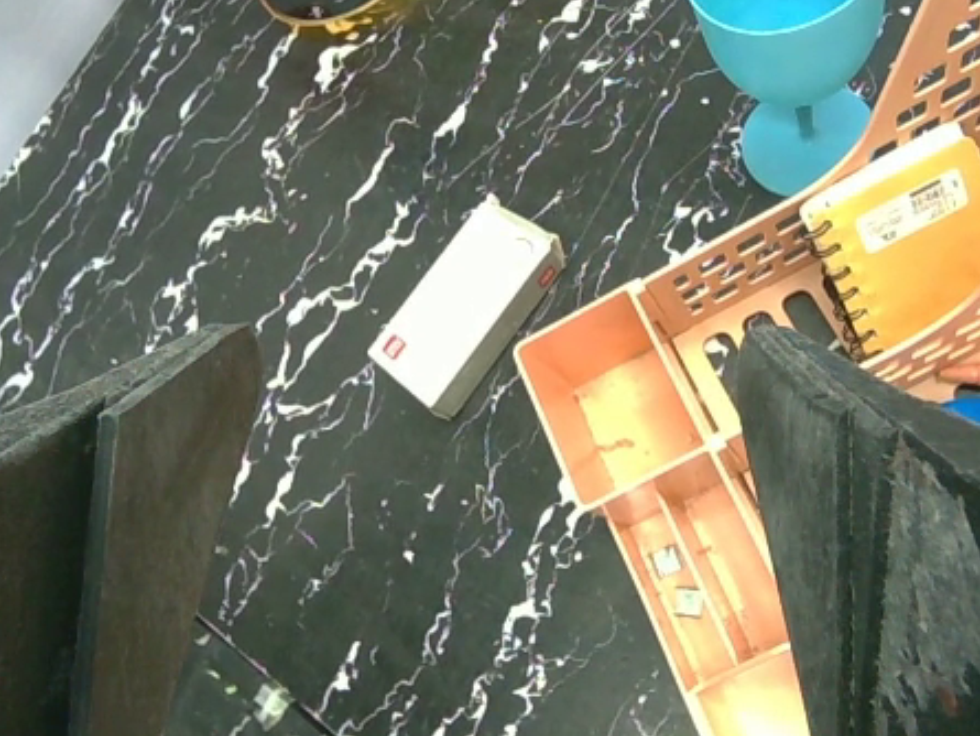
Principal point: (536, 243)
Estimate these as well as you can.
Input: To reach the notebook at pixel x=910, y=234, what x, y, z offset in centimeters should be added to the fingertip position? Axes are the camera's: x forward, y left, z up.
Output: 24.0, -17.7, 2.1
